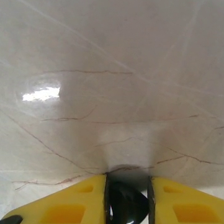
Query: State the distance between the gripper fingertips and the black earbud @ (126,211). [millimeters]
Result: about 9mm
